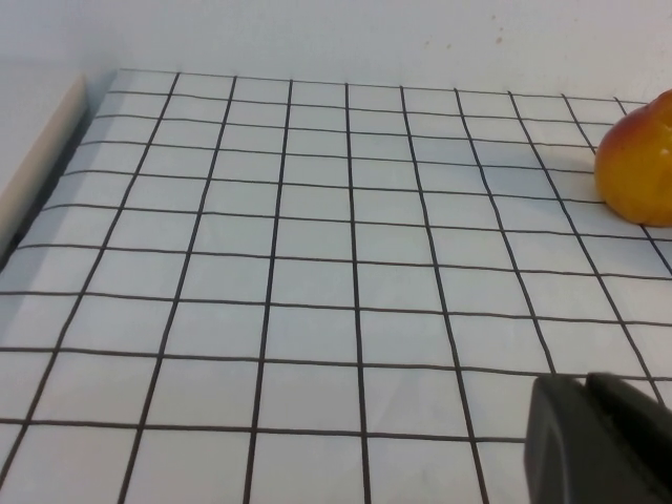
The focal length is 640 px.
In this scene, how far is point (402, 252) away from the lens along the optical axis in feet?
1.25

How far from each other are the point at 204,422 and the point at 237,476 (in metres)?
0.03

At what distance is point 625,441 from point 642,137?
13.89 inches

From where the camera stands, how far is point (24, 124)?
454 mm

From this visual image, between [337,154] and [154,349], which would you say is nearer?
[154,349]

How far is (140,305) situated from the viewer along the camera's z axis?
33.1 centimetres

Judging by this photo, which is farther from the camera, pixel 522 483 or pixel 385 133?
pixel 385 133

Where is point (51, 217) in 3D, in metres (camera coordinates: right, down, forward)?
(-0.169, -0.024, 0.380)

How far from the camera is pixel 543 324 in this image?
344 mm

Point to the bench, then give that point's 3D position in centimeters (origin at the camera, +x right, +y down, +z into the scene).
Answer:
[316,264], at (-1.2, 0.3, 36.7)

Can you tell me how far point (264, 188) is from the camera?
42.1 centimetres

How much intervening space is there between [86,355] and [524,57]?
16.88 inches

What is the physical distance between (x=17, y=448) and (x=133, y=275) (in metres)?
0.11

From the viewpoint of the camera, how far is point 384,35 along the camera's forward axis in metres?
0.53

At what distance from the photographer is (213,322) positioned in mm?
325

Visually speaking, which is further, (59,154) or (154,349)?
(59,154)

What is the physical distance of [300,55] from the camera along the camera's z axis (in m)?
0.54

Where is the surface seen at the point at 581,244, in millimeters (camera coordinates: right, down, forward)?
(152, -9, 403)
